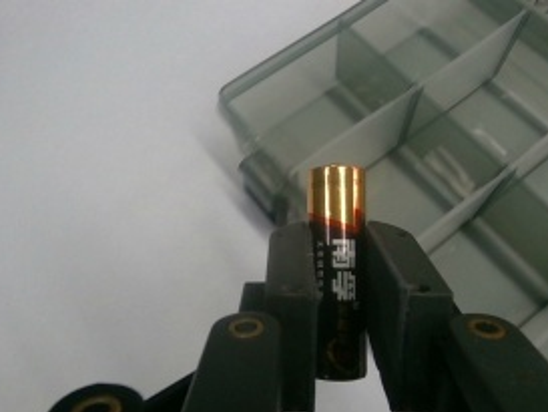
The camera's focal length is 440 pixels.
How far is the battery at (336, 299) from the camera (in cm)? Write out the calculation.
Actual size ≈ 4.7 cm
Edges: (336, 165), (336, 378)
Size in pixels = 378 - 165 = 213 px
Distance from the camera = focal length * actual size / size in pixels = 440 * 4.7 / 213 = 9.7 cm
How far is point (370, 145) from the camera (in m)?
0.187
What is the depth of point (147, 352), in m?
0.182
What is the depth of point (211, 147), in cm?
21.6
